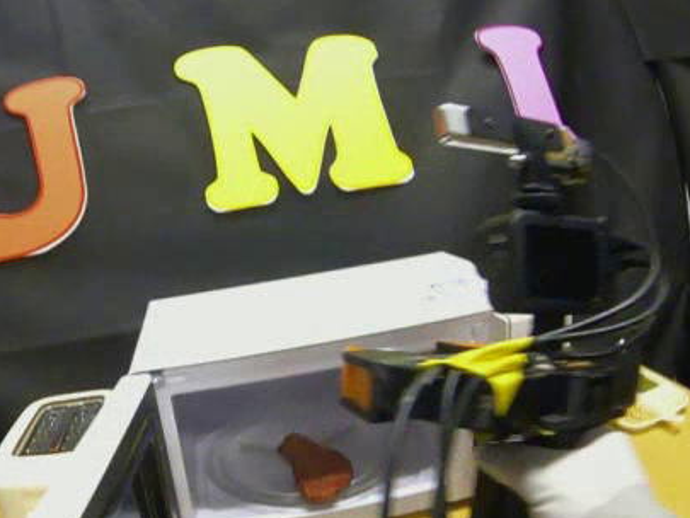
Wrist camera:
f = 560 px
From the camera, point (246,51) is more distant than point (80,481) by 56.1 cm.
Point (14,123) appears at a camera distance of 66.1 cm.
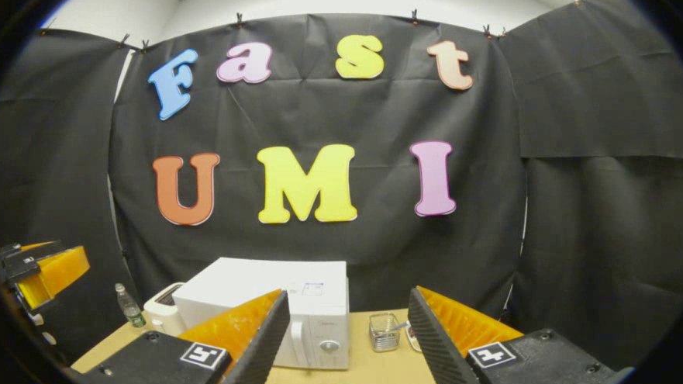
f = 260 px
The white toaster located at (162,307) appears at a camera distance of 48.1 cm.
